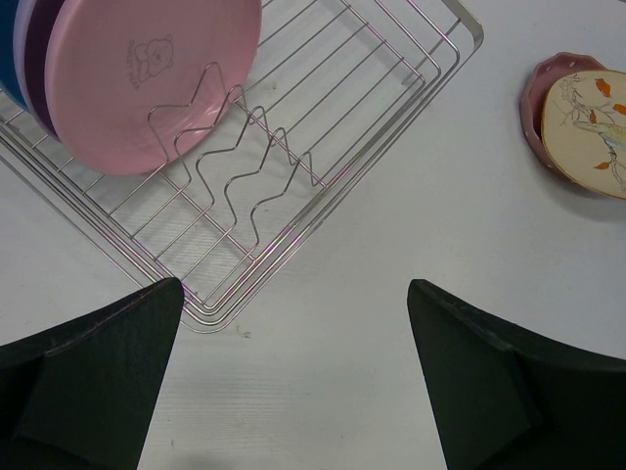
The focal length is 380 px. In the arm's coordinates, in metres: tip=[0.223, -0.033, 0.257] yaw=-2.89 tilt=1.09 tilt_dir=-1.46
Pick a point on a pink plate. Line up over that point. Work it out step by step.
Pink plate: at (124, 58)
Going straight down, the gripper lands at: (240, 301)
Error right in the picture ≈ -0.096 m
Error up in the picture ≈ 0.160 m
Picture right, in the arm's axes = (cos(yaw), sin(yaw)) = (cos(-2.89), sin(-2.89)) = (-0.969, -0.249)
Picture up, in the arm's axes = (-sin(yaw), cos(yaw)) = (0.249, -0.969)
Move = error right × picture right + error up × picture up = -0.096 × (-0.969, -0.249) + 0.160 × (0.249, -0.969) = (0.133, -0.131) m
Goal = tip + move = (0.223, -0.033) + (0.133, -0.131) = (0.356, -0.164) m
Distance to move = √(0.133² + (-0.131)²) = 0.187 m
Lined up to begin with (within 0.02 m)? 0.187 ≥ 0.02, so no
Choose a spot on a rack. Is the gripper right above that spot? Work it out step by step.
Rack: at (344, 75)
Going straight down, the gripper lands at: (240, 301)
Error right in the picture ≈ 0.112 m
Error up in the picture ≈ 0.264 m
Picture right, in the arm's axes = (cos(yaw), sin(yaw)) = (cos(-2.89), sin(-2.89)) = (-0.969, -0.249)
Picture up, in the arm's axes = (-sin(yaw), cos(yaw)) = (0.249, -0.969)
Move = error right × picture right + error up × picture up = 0.112 × (-0.969, -0.249) + 0.264 × (0.249, -0.969) = (-0.043, -0.284) m
Goal = tip + move = (0.223, -0.033) + (-0.043, -0.284) = (0.180, -0.317) m
Distance to move = √((-0.043)² + (-0.284)²) = 0.287 m
Lined up (within 0.02 m)? 0.287 ≥ 0.02, so no
